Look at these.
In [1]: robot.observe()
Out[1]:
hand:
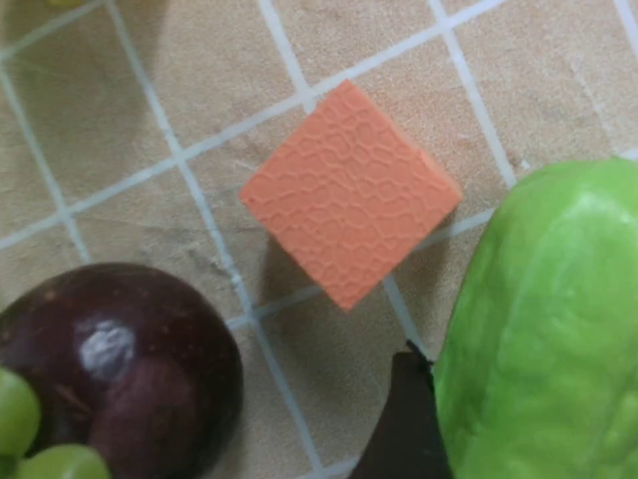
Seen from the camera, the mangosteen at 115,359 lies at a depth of 0.132 meters.
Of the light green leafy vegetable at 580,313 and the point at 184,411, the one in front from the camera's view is the light green leafy vegetable at 580,313.
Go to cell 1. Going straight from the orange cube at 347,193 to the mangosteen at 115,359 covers 0.062 meters.
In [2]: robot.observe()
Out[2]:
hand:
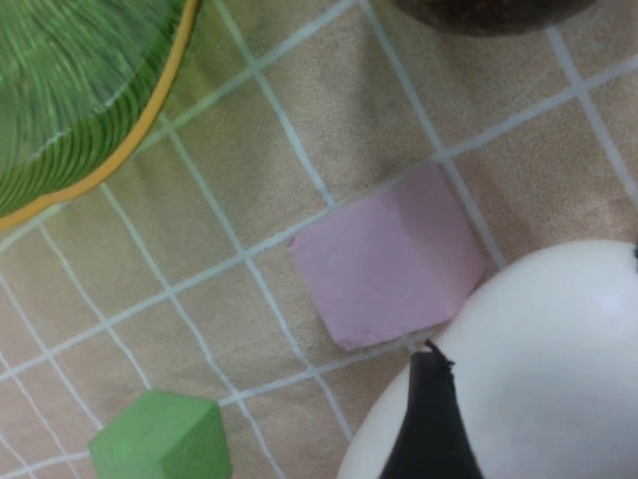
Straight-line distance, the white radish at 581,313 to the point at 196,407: 0.169 meters.
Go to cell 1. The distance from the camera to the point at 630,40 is 0.144 meters.
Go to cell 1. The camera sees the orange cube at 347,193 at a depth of 0.128 meters.
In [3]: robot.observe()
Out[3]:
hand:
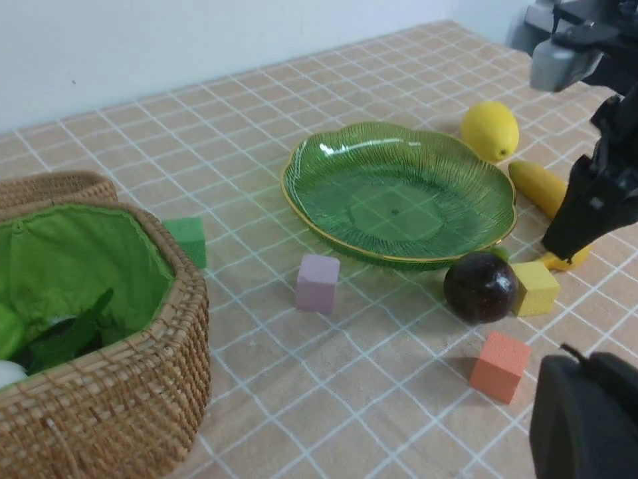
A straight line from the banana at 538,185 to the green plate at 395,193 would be 0.156 meters long.
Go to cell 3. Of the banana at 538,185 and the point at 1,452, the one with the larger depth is the banana at 538,185.
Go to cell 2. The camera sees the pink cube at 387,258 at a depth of 0.144 meters.
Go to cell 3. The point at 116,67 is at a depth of 0.730 meters.
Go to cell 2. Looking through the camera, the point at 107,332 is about 0.267 meters away.
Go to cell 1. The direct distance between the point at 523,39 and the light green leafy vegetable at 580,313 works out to 0.079 meters.
